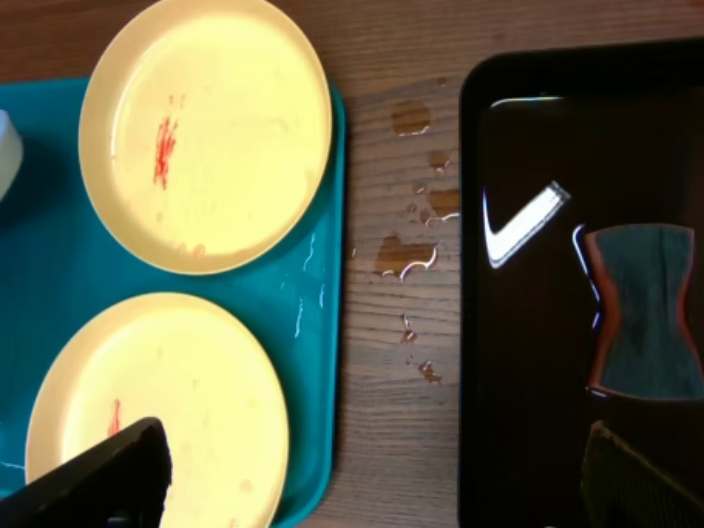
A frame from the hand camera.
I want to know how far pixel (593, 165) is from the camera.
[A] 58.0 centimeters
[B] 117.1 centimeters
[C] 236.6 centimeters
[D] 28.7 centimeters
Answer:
D
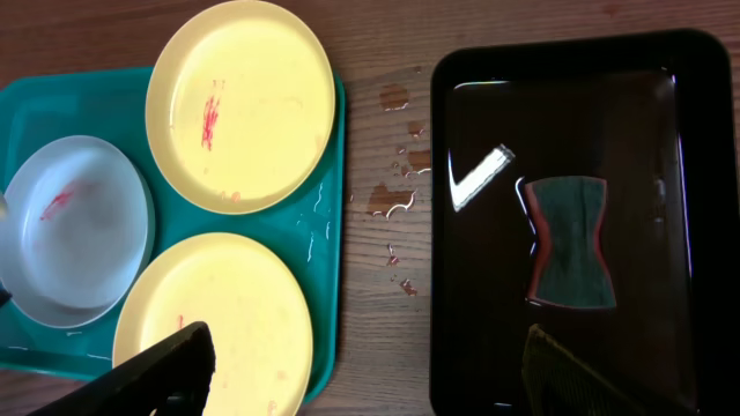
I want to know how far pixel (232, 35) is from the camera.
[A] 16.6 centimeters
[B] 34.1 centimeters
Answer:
B
